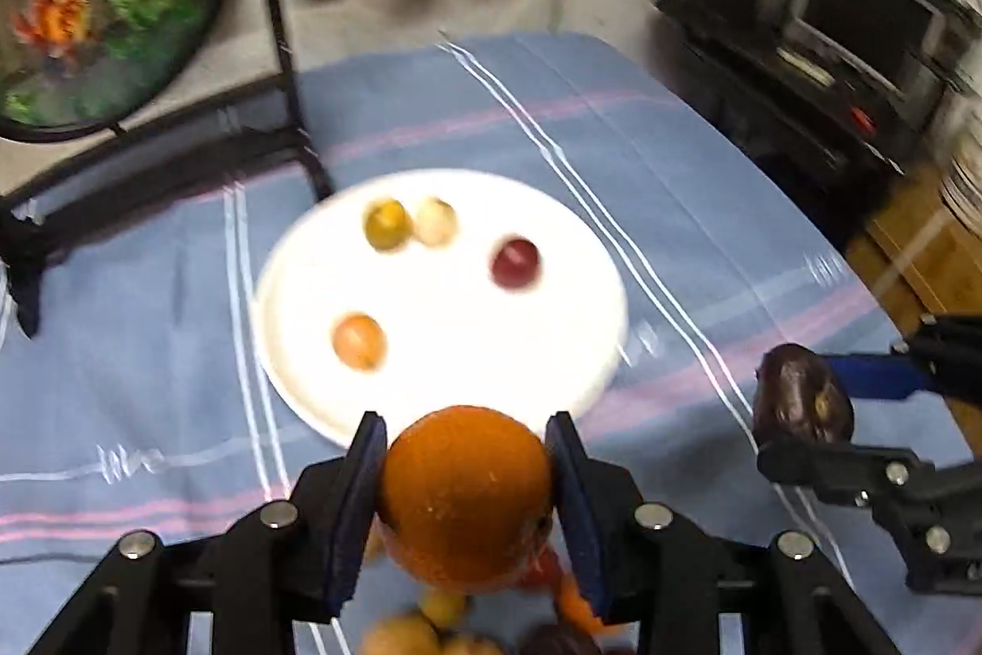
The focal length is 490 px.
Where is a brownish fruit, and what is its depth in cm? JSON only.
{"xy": [399, 653], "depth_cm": 19.1}
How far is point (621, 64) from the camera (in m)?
0.609
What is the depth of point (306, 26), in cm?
93.3
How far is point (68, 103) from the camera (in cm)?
29.8
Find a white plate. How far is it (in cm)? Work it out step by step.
Position in the image: (536, 351)
Endpoints: (253, 314), (625, 296)
Size in the image = sqrt((625 - 253)^2 + (314 - 296)^2) = 372 px
Physical size ≈ 25.9 cm
Depth = focal length * physical size / size in the image = 490 * 25.9 / 372 = 34.1 cm
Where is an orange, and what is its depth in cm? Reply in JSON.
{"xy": [465, 481], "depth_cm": 9.5}
